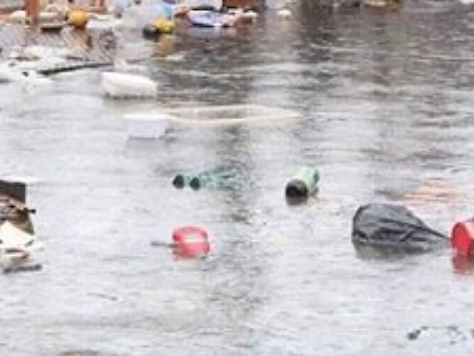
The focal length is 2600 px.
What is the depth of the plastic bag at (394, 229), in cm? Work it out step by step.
Edge pixels: (351, 226), (448, 237)
Actual size: about 33.8 cm
Apparent size = sqrt((448 - 351)^2 + (237 - 226)^2) = 98 px
Distance from the camera = focal length * actual size / apparent size = 2600 * 33.8 / 98 = 896.7 cm
